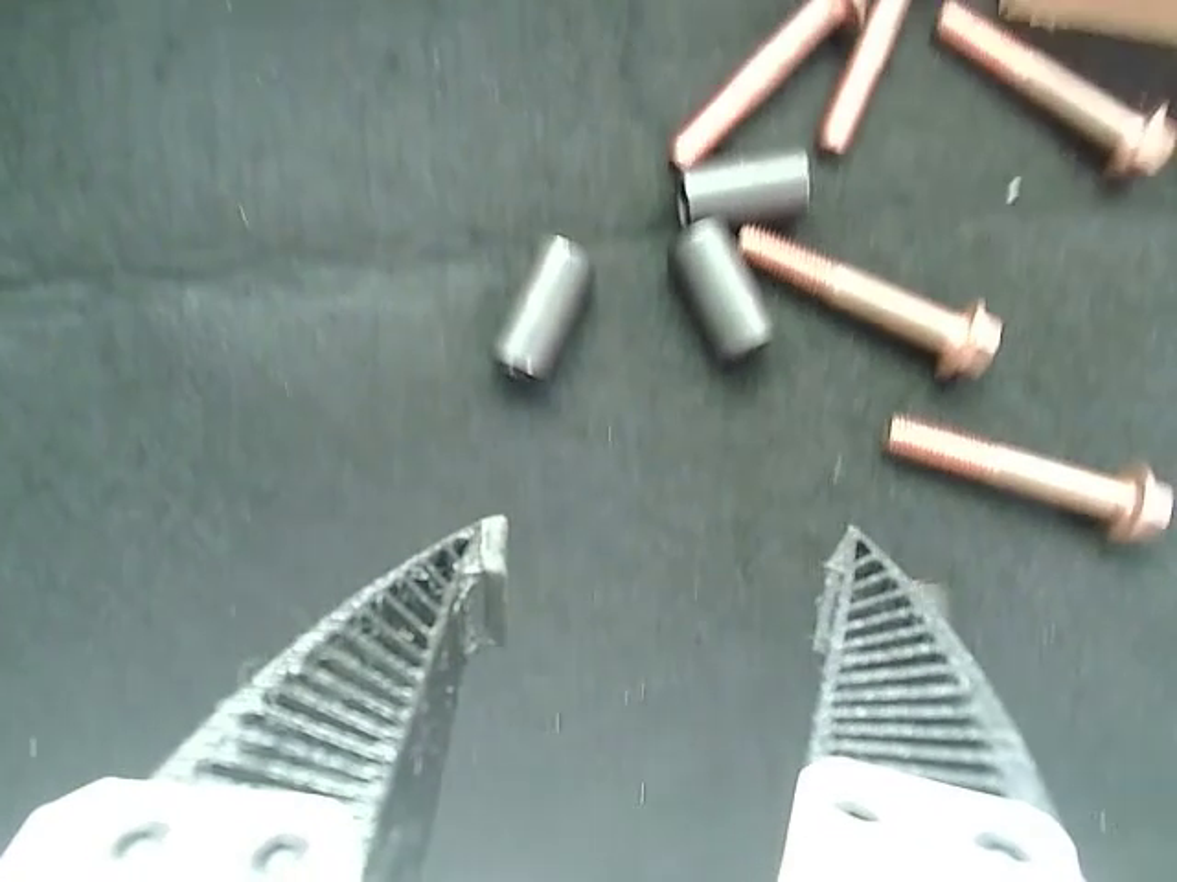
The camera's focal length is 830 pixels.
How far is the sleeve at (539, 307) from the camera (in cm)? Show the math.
Actual size ≈ 1.7 cm
Edge pixels: (515, 296), (574, 324)
Apparent size = √((574 - 515)² + (324 - 296)²) = 65 px
Distance = focal length · actual size / apparent size = 830 · 1.7 / 65 = 21.7 cm
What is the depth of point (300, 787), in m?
0.082
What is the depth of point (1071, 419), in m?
0.220
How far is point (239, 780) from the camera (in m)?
0.082
